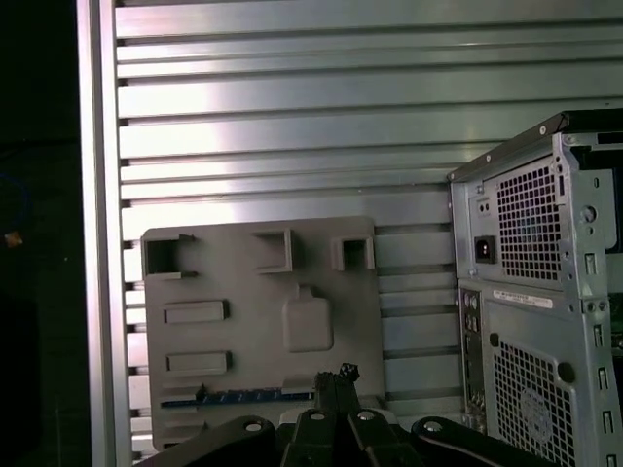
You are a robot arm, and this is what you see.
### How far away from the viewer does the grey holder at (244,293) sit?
The distance from the camera to the grey holder at (244,293) comes out to 14.1 in.

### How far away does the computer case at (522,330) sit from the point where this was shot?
Relative to the camera, the computer case at (522,330) sits at a depth of 10.2 in.

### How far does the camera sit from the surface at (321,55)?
In this image, the depth of the surface at (321,55) is roughly 14.9 in.

